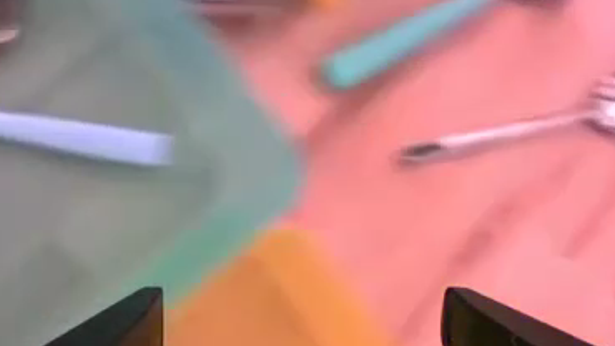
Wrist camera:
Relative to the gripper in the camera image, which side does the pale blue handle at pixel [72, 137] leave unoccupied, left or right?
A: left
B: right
B
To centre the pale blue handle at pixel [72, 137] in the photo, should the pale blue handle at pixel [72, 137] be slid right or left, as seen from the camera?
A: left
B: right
B
